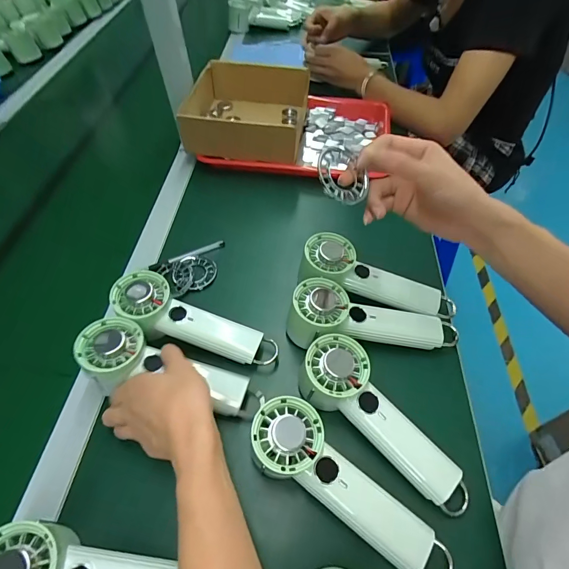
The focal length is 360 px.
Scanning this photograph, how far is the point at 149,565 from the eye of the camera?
0.947 ft

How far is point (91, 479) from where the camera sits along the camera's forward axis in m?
0.362

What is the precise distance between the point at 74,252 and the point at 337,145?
0.663 metres

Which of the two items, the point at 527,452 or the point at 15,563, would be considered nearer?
the point at 15,563

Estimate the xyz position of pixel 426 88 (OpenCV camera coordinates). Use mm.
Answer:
(364, -501, 923)

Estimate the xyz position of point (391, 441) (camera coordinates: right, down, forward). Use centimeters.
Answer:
(10.1, 14.7, 33.8)

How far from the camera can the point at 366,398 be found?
0.355 metres

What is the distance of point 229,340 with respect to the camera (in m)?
0.409

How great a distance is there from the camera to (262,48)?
99.6 cm

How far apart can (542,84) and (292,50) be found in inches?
24.08

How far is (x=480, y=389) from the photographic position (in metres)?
1.262

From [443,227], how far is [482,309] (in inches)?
41.16

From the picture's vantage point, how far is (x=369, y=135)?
0.688 meters

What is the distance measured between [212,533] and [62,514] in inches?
8.17

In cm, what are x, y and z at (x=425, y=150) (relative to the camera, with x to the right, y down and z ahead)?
(13.4, -12.8, 34.2)

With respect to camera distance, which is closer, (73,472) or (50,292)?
(73,472)

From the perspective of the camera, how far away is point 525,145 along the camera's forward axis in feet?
2.764

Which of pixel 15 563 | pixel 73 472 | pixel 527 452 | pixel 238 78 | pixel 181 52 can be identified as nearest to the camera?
pixel 15 563

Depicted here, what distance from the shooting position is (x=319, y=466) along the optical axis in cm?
31.8

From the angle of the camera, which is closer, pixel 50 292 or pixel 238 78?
pixel 238 78

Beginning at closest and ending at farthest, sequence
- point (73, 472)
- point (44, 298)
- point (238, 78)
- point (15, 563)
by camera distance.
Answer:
point (15, 563)
point (73, 472)
point (238, 78)
point (44, 298)

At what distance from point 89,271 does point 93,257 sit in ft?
0.119

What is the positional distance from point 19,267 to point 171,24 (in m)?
0.640
